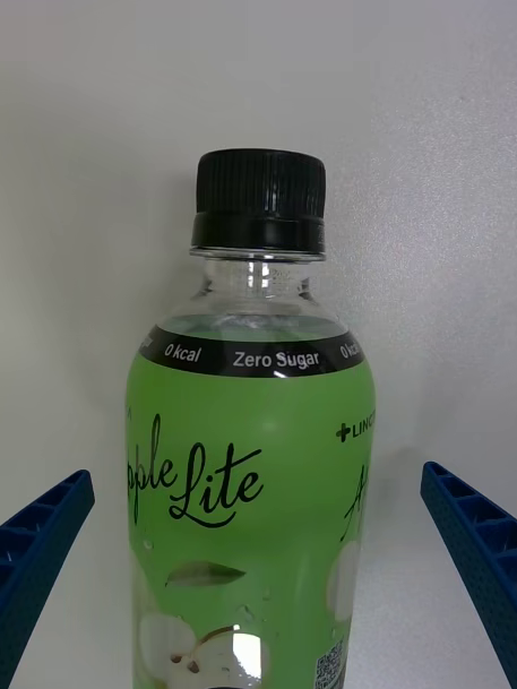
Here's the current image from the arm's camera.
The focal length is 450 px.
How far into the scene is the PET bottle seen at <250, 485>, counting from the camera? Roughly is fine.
0.09 m

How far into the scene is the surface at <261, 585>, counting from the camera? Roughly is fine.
0.09 m

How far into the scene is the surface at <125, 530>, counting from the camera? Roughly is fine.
0.17 m

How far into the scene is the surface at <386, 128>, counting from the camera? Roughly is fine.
0.13 m

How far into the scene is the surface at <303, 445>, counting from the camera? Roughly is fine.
0.09 m

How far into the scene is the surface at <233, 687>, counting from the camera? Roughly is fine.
0.10 m

